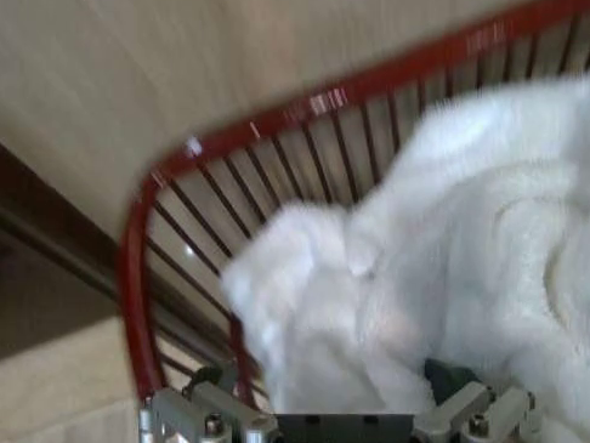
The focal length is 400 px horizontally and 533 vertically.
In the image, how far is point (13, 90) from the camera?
0.770 feet

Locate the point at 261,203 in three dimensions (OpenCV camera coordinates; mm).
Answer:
(-25, -10, 306)

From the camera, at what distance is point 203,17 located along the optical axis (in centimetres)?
22.0

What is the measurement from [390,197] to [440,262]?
50mm

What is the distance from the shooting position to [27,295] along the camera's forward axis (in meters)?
0.594

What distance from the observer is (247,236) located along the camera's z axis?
1.066 ft

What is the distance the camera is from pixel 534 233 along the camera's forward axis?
200mm

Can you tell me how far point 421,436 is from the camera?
128 mm

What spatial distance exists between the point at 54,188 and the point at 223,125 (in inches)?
5.47

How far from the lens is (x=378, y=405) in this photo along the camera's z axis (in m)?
0.226

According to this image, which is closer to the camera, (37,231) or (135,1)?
(135,1)

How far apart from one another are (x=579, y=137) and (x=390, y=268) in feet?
0.412

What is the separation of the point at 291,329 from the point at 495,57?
19.0 cm

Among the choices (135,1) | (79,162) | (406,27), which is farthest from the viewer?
(79,162)

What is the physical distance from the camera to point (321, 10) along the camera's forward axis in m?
0.226

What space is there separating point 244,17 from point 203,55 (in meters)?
0.031

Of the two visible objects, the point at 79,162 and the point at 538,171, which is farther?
the point at 79,162

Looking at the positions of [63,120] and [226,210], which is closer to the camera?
[63,120]

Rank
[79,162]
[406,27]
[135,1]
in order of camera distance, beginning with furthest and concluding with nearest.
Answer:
[79,162] → [406,27] → [135,1]

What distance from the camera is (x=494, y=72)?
251mm

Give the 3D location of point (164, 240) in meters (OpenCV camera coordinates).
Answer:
(-0.094, 0.011, 0.287)

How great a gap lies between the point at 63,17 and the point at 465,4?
226 millimetres

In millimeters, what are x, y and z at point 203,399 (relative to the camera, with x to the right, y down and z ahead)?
(-35, 52, 151)
